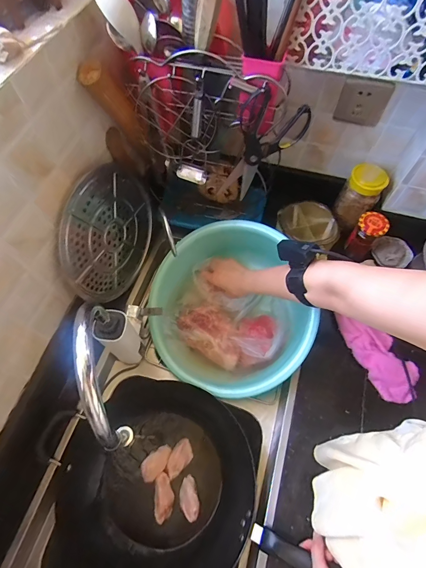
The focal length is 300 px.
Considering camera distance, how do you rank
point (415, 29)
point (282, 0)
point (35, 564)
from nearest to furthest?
point (415, 29)
point (282, 0)
point (35, 564)

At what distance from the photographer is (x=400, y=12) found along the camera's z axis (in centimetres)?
40.1

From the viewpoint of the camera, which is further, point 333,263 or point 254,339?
point 254,339

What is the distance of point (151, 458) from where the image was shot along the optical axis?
2.092ft

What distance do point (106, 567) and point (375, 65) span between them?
90.9cm

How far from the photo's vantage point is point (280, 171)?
805mm

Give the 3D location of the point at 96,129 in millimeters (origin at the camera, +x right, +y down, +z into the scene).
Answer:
(-213, -283, 558)

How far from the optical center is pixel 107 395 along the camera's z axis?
2.101 ft

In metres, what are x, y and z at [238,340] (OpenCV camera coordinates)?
(0.059, 0.130, 0.702)

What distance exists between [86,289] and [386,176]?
69.1cm

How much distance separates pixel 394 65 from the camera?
458 millimetres

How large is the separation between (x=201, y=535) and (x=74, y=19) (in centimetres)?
91.4

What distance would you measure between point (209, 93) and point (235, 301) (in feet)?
1.388

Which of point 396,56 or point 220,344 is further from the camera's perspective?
point 220,344

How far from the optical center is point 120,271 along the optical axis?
0.691 metres

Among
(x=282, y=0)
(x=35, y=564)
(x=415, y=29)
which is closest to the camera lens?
(x=415, y=29)

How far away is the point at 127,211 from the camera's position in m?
0.663

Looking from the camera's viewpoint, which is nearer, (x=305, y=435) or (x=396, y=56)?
(x=396, y=56)

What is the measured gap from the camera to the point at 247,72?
470mm

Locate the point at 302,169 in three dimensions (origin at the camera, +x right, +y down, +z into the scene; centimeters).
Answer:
(23.0, -29.4, 78.4)

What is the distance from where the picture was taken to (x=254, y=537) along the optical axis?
1.697ft

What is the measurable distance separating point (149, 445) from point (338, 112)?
0.808 meters

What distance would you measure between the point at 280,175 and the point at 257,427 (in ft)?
2.041
